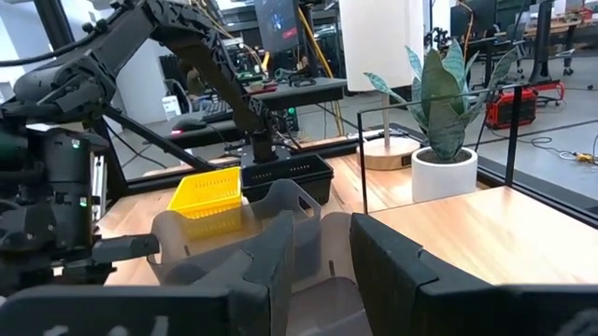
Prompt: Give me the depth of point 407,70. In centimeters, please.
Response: 56.5cm

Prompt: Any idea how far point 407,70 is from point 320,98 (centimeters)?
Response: 53.6cm

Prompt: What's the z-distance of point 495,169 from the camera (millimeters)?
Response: 535mm

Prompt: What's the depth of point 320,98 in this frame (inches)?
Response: 42.6in

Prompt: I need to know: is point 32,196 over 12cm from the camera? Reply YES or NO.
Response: YES

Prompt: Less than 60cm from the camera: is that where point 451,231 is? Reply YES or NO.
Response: YES

